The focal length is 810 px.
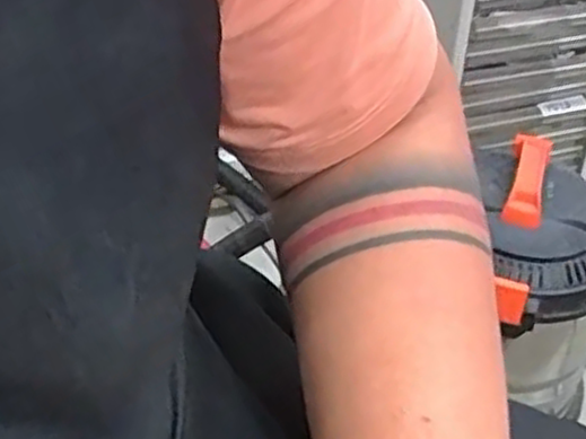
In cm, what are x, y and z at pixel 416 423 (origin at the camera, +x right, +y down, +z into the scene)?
(4.3, 6.9, 28.5)

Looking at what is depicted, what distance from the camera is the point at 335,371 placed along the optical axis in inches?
11.88

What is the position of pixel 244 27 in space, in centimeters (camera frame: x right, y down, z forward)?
(-1.7, -6.6, 27.3)

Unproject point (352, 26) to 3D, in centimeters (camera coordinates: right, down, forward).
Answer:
(2.3, -7.3, 29.7)

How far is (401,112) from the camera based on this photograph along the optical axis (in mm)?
342

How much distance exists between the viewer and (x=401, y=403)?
28.8 cm

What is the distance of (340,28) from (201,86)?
0.07m

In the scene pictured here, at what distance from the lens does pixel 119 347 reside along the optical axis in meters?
0.19

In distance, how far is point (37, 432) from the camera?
0.721 ft

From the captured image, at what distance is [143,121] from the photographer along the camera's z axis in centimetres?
22.3

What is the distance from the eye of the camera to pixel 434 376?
294mm

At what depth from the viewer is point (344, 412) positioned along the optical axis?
294 millimetres

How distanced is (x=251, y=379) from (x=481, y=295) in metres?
0.13

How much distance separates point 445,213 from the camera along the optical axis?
12.75 inches

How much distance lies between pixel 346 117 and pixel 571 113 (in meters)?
0.93
